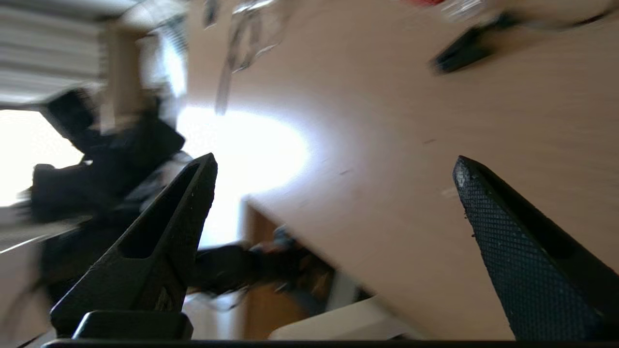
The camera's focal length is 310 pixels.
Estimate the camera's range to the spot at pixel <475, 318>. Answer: approximately 0.328 m
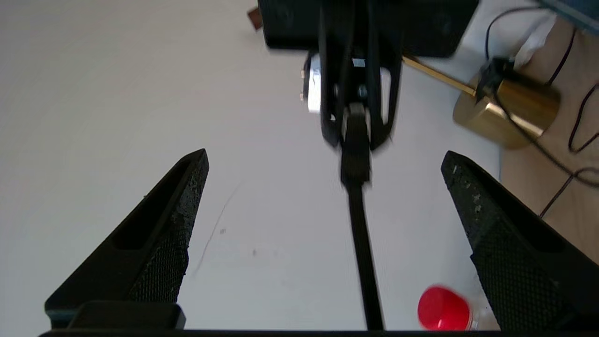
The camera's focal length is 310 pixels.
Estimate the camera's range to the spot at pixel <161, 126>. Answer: approximately 0.419 m
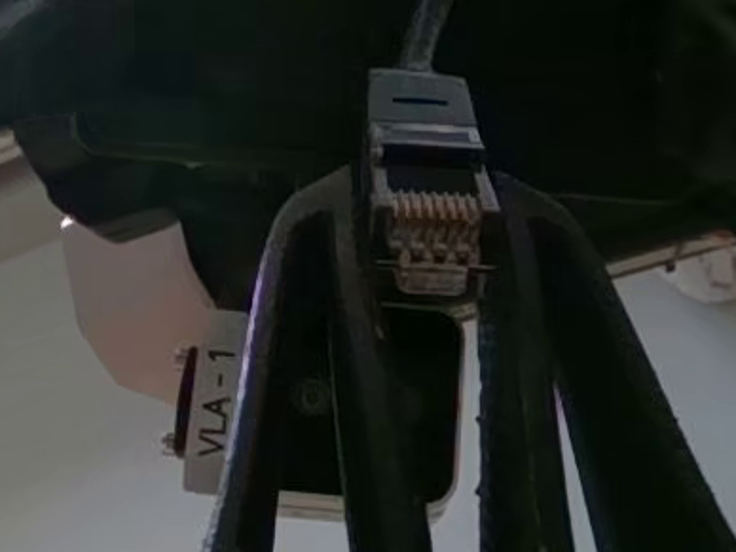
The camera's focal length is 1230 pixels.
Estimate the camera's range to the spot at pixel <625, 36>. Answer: approximately 0.207 m
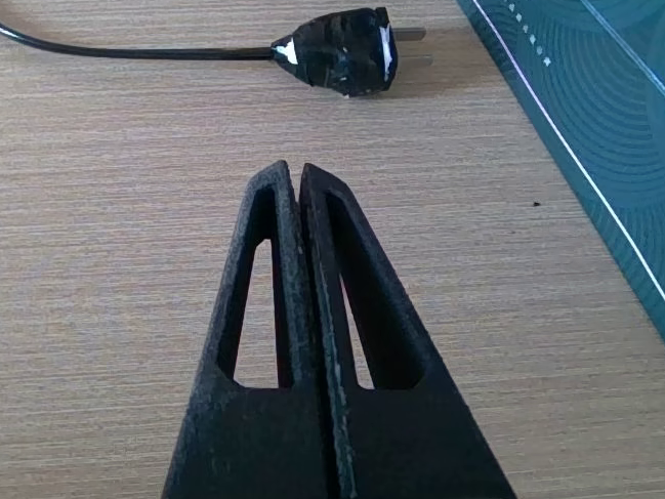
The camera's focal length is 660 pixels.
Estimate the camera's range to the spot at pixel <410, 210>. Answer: approximately 0.236 m
